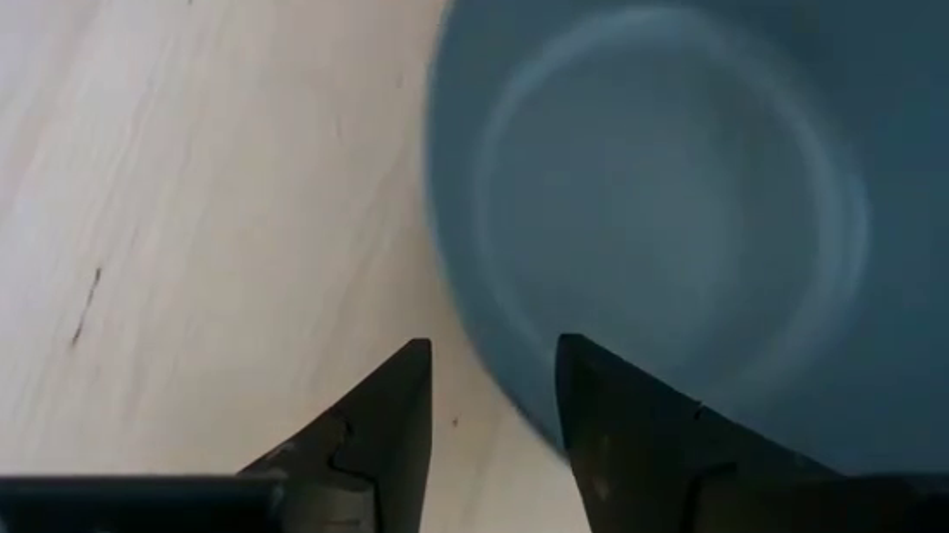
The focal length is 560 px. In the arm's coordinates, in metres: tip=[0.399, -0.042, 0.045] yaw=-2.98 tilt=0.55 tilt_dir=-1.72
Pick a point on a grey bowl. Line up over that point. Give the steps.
Grey bowl: at (706, 173)
Going straight down, the gripper lands at: (442, 364)
Offset right in the picture: about 0.080 m
Offset up in the picture: about 0.057 m
Picture right, in the arm's axes = (cos(yaw), sin(yaw)) = (cos(-2.98), sin(-2.98)) = (-0.987, -0.161)
Picture up, in the arm's axes = (-sin(yaw), cos(yaw)) = (0.161, -0.987)
Move = offset right * picture right + offset up * picture up = 0.080 * (-0.987, -0.161) + 0.057 * (0.161, -0.987) = (-0.070, -0.069) m
New position = tip + move = (0.399, -0.042) + (-0.070, -0.069) = (0.329, -0.111) m
Length of the move = sqrt((-0.070)^2 + (-0.069)^2) = 0.098 m
Already lined up (within 0.02 m)? 0.098 >= 0.02, so no
